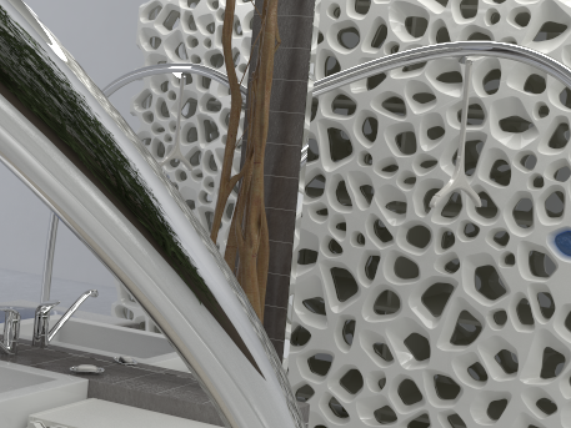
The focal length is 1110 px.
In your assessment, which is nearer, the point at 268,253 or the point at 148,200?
the point at 148,200

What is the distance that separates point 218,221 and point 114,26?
610mm

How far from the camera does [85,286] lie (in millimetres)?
3020

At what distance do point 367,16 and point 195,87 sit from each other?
237 centimetres

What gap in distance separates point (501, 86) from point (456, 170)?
0.76 meters

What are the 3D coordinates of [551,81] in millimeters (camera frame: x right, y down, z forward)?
(1137, -564, 4650)

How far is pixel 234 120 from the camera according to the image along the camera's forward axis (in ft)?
9.15

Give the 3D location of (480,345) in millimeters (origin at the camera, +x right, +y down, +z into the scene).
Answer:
(851, 570, 4842)

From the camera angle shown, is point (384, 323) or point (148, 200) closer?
point (148, 200)

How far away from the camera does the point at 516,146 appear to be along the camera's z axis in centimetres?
474

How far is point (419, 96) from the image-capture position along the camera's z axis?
536 cm

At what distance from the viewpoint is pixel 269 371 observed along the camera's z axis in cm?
81

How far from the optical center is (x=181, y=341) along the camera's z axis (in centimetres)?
72

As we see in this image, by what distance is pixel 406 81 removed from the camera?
4.97 metres

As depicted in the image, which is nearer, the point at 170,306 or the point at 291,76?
the point at 170,306

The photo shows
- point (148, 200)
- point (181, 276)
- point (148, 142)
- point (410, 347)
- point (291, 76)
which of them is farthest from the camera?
point (410, 347)

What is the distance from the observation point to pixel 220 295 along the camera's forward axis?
70 centimetres

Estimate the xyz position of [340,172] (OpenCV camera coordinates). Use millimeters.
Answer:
(256, -192, 5142)

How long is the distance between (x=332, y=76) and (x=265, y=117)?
5.44 ft

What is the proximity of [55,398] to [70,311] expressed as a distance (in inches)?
13.6

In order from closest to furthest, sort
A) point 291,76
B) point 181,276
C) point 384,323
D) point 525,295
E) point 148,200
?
point 148,200 < point 181,276 < point 291,76 < point 525,295 < point 384,323

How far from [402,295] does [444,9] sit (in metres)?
1.30

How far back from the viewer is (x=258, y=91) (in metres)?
2.75
